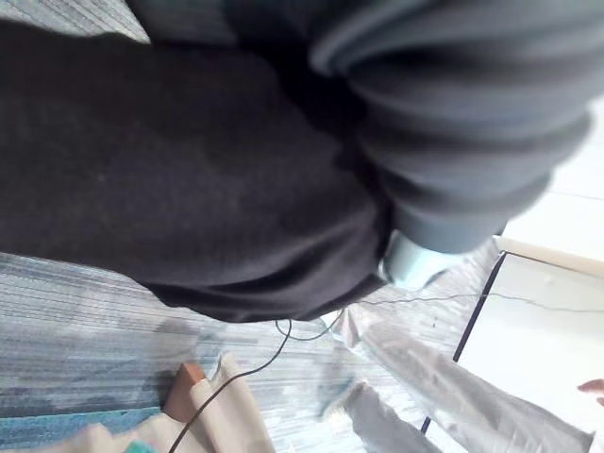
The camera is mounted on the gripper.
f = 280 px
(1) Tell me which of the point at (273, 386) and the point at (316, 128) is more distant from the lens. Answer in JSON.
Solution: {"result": "point at (273, 386)"}
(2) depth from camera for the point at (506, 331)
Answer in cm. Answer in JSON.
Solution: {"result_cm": 205.2}
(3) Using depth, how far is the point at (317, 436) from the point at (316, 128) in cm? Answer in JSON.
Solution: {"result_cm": 163.9}
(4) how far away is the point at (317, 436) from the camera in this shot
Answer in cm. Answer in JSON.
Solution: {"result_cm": 138.2}
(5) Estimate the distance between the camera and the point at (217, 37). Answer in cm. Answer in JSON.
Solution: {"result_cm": 6.8}
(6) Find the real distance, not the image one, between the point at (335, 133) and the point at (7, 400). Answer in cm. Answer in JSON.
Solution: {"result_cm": 86.0}
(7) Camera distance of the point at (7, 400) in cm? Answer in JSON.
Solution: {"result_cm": 56.0}
